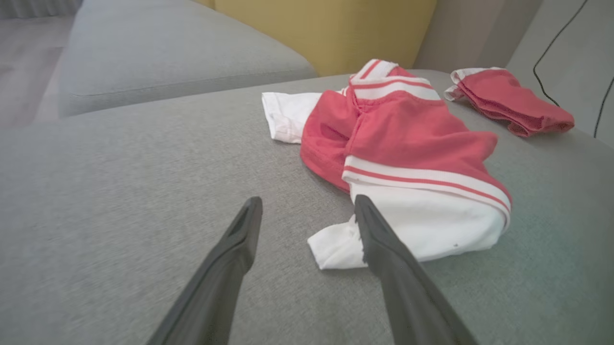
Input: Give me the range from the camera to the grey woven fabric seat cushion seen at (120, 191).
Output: Looks like 6.9 inches.
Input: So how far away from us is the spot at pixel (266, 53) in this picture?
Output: Looks like 23.0 inches.
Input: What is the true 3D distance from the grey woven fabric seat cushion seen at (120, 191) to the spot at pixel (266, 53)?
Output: I get 20.1 inches.
